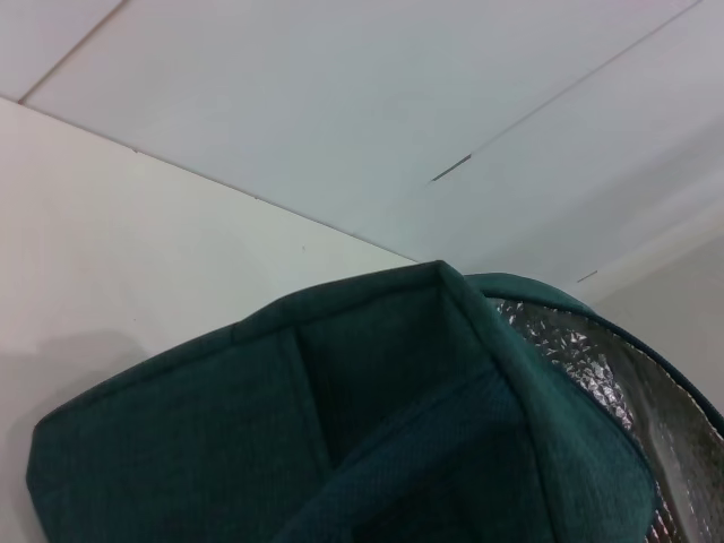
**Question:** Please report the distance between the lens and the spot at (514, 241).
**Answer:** roughly 949 mm

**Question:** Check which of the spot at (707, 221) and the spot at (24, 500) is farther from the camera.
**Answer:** the spot at (707, 221)

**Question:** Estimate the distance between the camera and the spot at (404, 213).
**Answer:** roughly 717 mm

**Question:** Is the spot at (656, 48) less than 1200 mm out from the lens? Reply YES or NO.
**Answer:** YES

